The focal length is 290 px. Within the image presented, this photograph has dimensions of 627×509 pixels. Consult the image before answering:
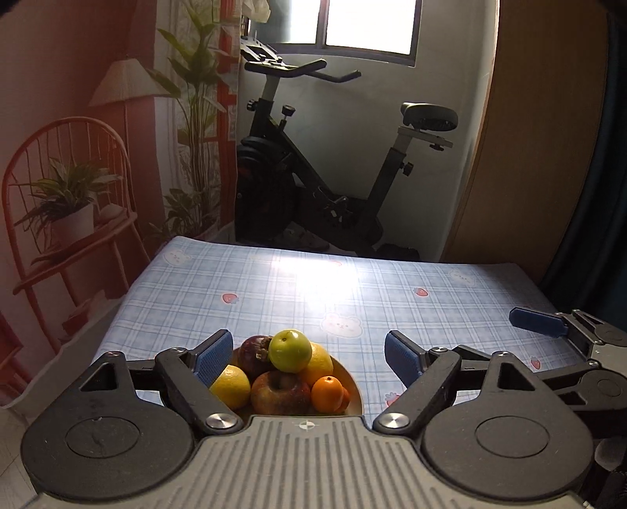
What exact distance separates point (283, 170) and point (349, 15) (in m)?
0.87

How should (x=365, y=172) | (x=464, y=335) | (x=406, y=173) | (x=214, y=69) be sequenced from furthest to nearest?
1. (x=365, y=172)
2. (x=406, y=173)
3. (x=214, y=69)
4. (x=464, y=335)

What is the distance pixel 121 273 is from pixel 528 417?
37.08 inches

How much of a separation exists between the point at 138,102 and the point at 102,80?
0.13 metres

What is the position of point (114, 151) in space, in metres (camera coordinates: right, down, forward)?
(-0.511, -0.296, 0.603)

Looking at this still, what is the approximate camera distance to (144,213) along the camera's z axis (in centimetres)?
77.4

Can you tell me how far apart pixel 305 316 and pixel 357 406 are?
6.75 inches

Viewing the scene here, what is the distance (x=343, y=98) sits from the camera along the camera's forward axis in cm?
115.5

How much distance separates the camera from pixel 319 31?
108.2 centimetres

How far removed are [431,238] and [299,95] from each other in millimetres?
902

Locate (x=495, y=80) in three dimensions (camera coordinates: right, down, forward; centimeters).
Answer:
(40.9, -40.4, 45.3)

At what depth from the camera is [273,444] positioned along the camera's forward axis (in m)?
0.05

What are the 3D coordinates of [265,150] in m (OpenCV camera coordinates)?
(-0.177, -0.456, 1.113)

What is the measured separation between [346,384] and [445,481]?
0.29m

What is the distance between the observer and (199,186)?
3.154 ft

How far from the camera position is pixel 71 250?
0.58 metres

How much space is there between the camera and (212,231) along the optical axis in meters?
1.11

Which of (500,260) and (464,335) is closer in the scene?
(464,335)

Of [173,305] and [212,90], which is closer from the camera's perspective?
[173,305]

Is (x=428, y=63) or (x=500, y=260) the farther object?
(x=428, y=63)

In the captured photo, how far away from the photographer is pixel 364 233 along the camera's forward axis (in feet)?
3.71

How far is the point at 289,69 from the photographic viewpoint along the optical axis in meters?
0.81

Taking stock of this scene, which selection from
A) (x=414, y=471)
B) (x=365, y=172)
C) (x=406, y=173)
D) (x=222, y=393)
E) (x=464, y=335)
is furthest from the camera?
(x=365, y=172)
